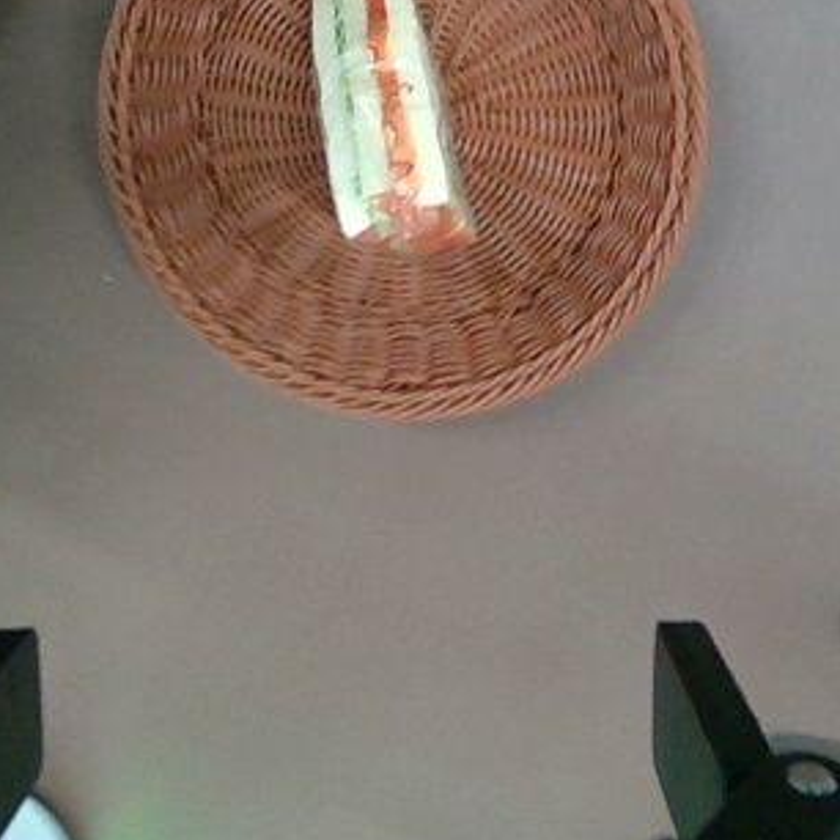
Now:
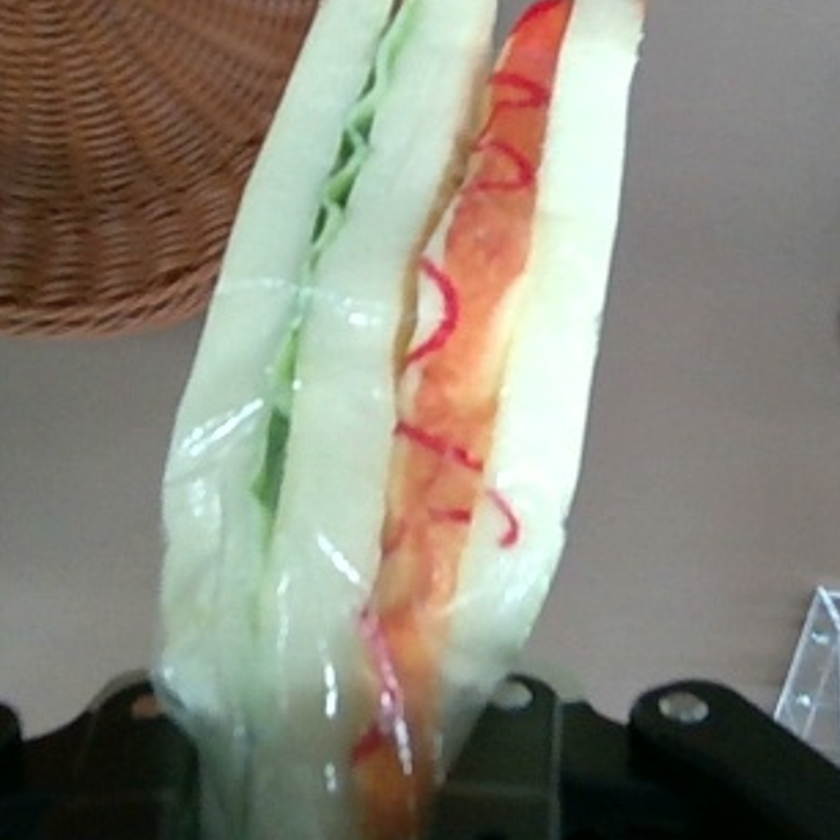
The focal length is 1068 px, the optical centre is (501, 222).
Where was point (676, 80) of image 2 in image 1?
[799, 379]
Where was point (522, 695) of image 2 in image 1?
on the gripper
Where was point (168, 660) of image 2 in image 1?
moved
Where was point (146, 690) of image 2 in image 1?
on the gripper
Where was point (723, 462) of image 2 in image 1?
hidden
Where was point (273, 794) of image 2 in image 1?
moved
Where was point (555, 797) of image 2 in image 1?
on the gripper
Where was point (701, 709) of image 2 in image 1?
on the gripper
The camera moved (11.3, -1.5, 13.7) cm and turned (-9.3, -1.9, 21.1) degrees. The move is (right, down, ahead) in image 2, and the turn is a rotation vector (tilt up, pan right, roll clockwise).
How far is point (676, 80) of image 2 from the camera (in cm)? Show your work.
Same point in image 1: (799, 379)
Lens distortion: small
Without the rotation = (799, 379) rotated by (9.3, 1.9, -21.1) degrees = (841, 84)
Shift in x = 841 - 676 = 165 px
Pixels from centre = 841 - 501 = 340 px
Depth = (focal length * move right - pixels from centre * move ahead) / shift = (1068 * 11.3 - 340 * 13.7) / 165 = (12068.4 - 4658) / 165 = 7410.4 / 165 = 44.9 cm
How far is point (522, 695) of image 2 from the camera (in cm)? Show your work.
Same point in image 1: it moves with the camera, so can't triangulate
Depth by eye: about 11.9 cm
